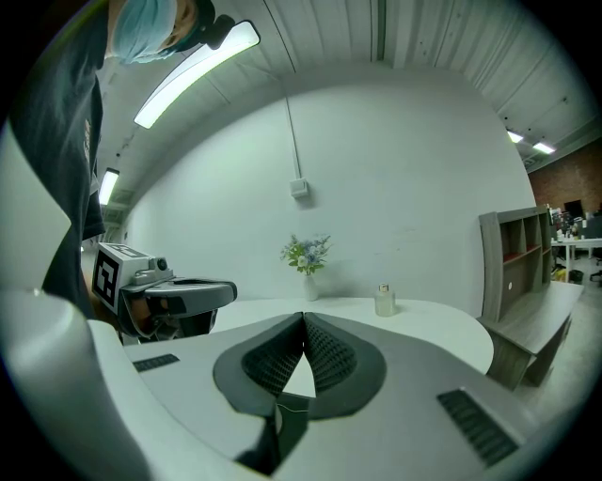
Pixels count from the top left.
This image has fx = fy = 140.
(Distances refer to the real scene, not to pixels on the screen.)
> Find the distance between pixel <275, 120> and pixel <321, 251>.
98.7 cm.
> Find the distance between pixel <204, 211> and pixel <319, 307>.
107.5 cm.
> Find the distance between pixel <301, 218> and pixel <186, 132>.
182.9 cm.
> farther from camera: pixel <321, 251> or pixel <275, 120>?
Pixel <275, 120>.
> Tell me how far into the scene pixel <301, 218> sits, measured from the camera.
77.4 cm.
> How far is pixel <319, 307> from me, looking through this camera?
60.5 cm.
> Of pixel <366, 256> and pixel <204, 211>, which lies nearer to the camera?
Pixel <366, 256>.
